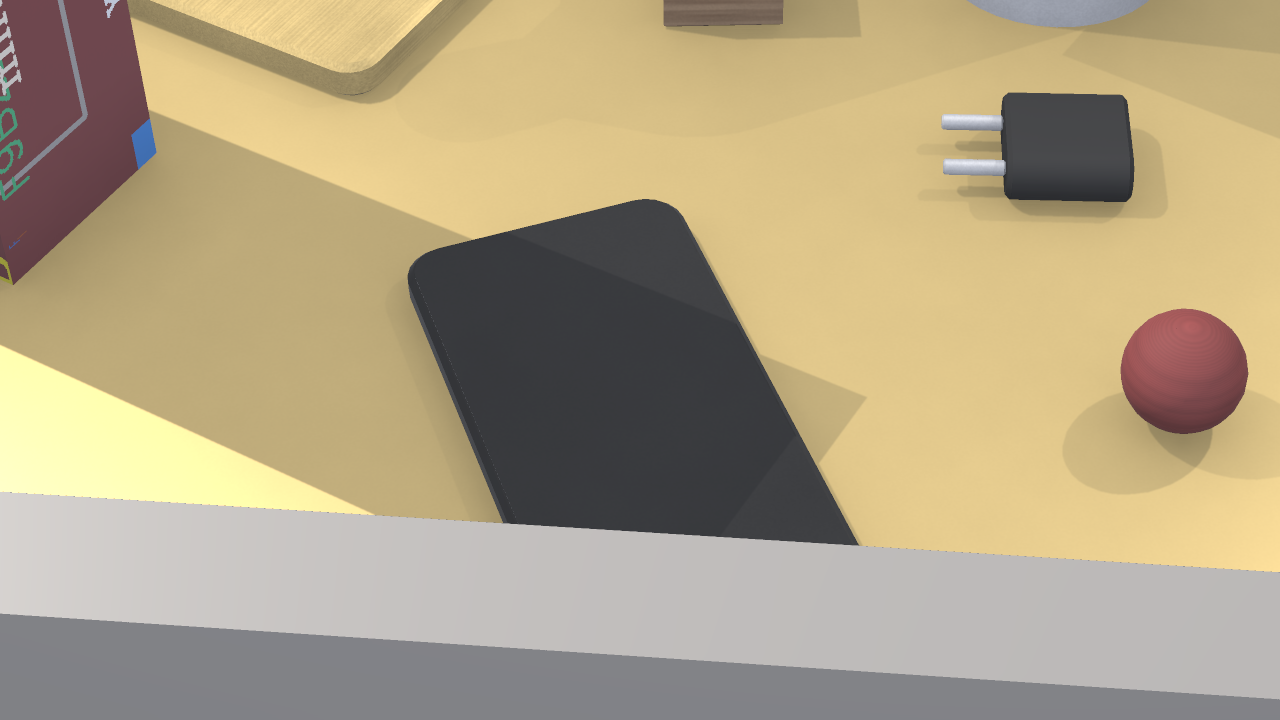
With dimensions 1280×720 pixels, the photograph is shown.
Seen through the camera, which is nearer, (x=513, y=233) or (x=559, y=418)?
(x=559, y=418)

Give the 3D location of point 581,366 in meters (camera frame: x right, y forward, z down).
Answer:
(-0.015, 0.679, 0.002)

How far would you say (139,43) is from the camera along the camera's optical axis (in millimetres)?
789

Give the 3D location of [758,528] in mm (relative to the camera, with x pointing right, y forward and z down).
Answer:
(28, 640, 40)

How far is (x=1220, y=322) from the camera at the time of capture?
0.658 m

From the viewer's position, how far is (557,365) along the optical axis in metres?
0.680

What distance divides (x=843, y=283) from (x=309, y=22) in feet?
0.593

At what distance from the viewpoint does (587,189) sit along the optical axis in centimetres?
73.9

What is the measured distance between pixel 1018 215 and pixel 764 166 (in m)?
0.072

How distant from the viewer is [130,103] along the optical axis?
2.403 ft

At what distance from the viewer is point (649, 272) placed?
2.307ft

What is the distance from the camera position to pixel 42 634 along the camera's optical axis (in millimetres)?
334

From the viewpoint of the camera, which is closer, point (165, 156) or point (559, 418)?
point (559, 418)

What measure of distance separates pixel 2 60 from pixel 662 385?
0.187 meters

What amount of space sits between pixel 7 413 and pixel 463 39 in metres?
0.186

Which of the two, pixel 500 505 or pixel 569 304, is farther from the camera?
pixel 569 304

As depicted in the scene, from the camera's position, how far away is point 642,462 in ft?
2.151

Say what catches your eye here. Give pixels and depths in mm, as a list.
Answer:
- ball [1184, 371]: 648 mm
